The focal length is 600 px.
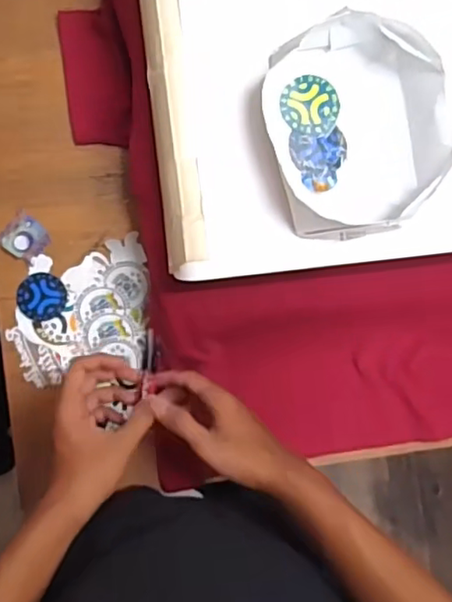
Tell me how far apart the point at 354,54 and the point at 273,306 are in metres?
0.269

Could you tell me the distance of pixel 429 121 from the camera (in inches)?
22.31

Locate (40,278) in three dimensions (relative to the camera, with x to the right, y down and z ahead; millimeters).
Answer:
(-218, -27, 681)

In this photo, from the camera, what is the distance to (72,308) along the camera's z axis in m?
0.686

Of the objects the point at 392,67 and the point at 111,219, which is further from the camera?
the point at 111,219

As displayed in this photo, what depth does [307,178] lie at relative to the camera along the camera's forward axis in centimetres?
57.6

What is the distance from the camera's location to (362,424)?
75.6cm

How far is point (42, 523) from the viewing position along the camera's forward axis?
480 millimetres

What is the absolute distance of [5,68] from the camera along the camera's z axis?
0.693m

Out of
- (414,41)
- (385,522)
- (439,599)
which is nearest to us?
(439,599)

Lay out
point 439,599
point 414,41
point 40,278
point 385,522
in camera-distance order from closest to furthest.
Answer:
1. point 439,599
2. point 414,41
3. point 40,278
4. point 385,522

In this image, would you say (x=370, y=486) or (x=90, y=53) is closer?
(x=90, y=53)

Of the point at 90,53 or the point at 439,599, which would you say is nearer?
the point at 439,599

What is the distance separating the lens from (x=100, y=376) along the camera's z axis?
572mm

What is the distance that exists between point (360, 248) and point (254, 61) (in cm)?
20.9

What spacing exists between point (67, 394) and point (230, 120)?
29.3 centimetres

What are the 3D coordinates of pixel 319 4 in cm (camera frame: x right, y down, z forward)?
(9.0, -29.5, 60.9)

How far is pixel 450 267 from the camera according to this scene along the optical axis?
27.82 inches

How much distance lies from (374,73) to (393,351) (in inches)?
12.92

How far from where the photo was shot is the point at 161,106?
0.569m

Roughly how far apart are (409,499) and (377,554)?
1.194 meters

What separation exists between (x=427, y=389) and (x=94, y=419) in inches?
16.54

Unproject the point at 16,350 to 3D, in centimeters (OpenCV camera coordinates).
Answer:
(-24.3, 5.7, 67.3)
